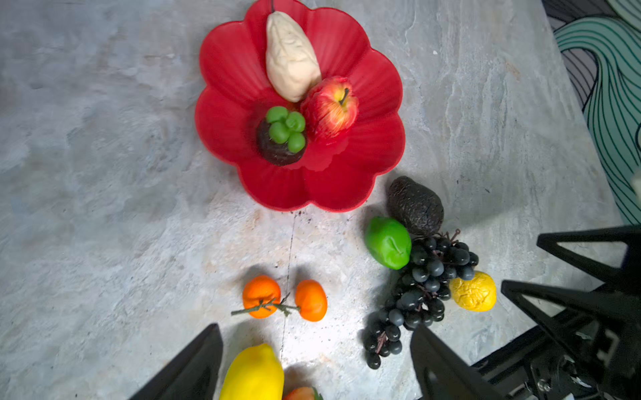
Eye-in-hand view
Calling sorted(objects, key=lambda o: o.y) on pixel coordinates with y pointing down, which is first, the red apple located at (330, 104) or the dark avocado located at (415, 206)? the red apple
From the camera's view, if the gripper moved a little leftward, would the space between it and the dark avocado get larger or smaller? larger
From the camera's view, which way should the gripper move to get away from the dark avocado: right or left? left
